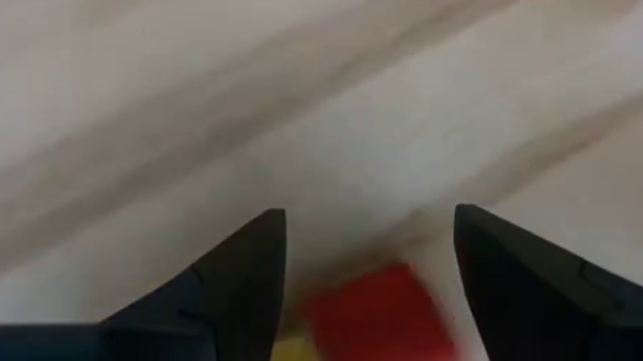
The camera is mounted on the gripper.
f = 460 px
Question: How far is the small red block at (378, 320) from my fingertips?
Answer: Around 0.022 m, I'd say.

